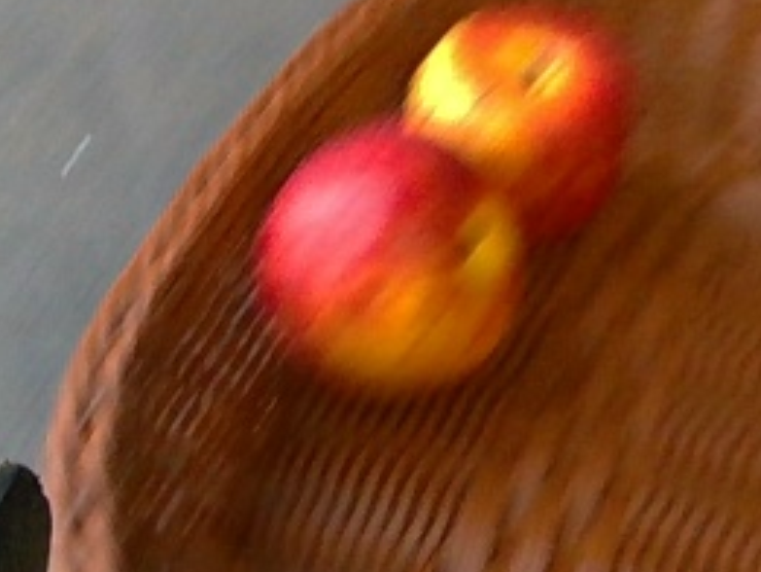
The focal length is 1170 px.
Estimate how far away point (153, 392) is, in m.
0.29
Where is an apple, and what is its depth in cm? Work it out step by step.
Pixel: (389, 246)
Endpoints: (286, 181), (490, 351)
Span in pixels = √((490 − 286)² + (351 − 181)²) = 266 px
Physical span ≈ 6.9 cm
Distance = focal length × physical span / span in pixels = 1170 × 6.9 / 266 = 30.3 cm
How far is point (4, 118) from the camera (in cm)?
43.6
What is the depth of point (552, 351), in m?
0.35
